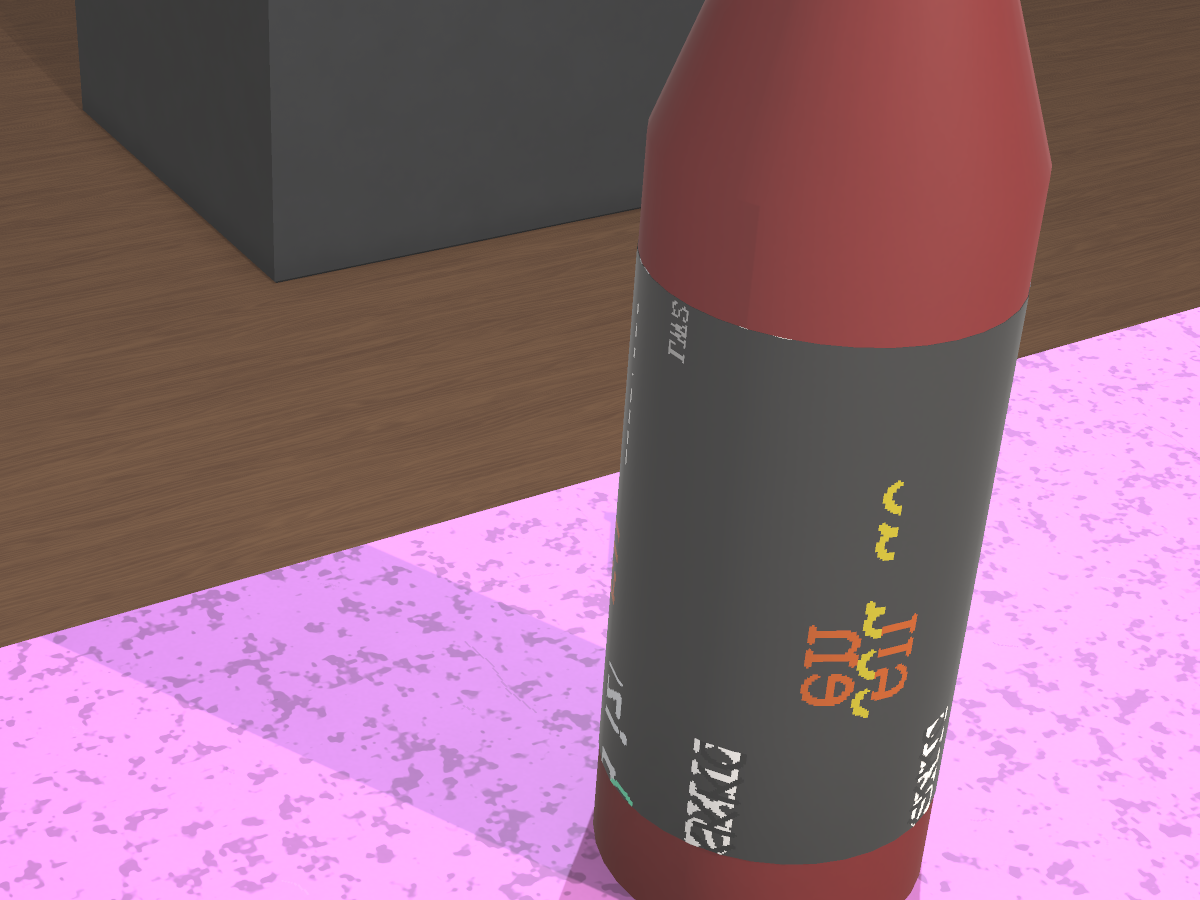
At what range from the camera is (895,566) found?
23.9 cm

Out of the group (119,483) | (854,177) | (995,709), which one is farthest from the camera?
(119,483)

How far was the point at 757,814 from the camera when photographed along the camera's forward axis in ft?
0.843

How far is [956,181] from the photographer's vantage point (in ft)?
0.710

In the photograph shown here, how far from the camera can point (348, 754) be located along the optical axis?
298 mm

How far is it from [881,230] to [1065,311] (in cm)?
210.5

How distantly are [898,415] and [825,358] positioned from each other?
0.039 ft

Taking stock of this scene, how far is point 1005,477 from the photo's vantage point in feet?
1.256

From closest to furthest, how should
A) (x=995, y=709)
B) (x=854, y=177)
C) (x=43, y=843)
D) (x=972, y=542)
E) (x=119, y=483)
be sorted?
(x=854, y=177) → (x=972, y=542) → (x=43, y=843) → (x=995, y=709) → (x=119, y=483)

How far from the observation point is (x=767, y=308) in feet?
0.731

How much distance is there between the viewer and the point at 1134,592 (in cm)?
35.0

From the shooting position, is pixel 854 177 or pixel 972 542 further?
pixel 972 542

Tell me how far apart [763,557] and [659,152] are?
0.050m

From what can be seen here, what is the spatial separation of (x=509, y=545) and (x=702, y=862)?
0.327 feet

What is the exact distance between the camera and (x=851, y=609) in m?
0.241

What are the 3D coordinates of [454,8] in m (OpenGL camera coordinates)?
(-0.158, 0.480, -2.156)

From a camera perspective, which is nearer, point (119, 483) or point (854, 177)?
point (854, 177)

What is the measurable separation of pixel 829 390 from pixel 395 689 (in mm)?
114

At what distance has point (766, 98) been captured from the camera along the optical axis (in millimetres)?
216

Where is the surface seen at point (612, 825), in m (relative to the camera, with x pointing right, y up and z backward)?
(0.002, -0.052, -0.276)

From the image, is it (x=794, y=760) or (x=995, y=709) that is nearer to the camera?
(x=794, y=760)

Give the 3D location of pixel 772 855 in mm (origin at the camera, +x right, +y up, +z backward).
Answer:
(23, -53, -260)

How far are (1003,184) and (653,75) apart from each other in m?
2.170
